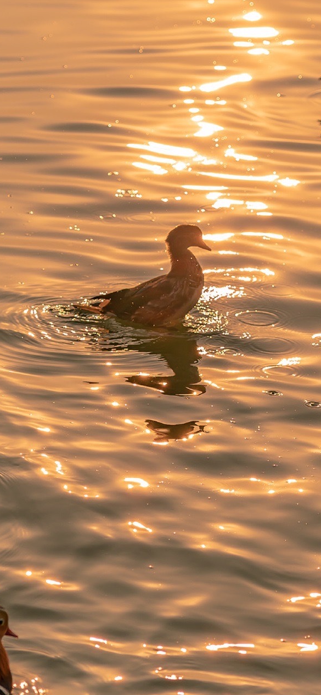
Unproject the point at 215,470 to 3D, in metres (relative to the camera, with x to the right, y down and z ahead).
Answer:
(0.33, 0.74, 11.15)

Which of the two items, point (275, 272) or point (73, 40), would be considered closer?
point (275, 272)

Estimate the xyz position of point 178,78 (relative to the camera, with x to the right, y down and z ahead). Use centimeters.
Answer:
(18, -261, 1762)

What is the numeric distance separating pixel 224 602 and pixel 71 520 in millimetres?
1161

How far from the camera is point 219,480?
1103cm

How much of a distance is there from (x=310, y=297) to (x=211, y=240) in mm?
1152

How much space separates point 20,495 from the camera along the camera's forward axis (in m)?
10.6

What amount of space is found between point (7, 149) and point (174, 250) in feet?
11.7

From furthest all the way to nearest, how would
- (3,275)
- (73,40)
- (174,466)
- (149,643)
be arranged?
(73,40), (3,275), (174,466), (149,643)

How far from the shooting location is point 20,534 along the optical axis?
1025 cm

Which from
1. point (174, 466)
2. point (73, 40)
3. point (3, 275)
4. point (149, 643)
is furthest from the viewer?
point (73, 40)

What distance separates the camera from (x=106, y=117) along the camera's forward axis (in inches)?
655

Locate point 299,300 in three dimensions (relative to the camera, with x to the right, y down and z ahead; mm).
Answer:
(1015, -343, 13279)

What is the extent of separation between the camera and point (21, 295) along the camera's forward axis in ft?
43.0

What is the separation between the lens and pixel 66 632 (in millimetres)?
9363

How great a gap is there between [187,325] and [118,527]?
278cm

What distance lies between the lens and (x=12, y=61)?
58.5 feet

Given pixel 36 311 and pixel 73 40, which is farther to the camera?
pixel 73 40

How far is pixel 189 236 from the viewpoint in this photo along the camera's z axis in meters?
12.9

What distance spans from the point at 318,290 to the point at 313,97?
4326 mm

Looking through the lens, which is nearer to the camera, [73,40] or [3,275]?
[3,275]

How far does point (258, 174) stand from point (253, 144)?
71 centimetres

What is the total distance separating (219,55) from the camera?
18.2 metres
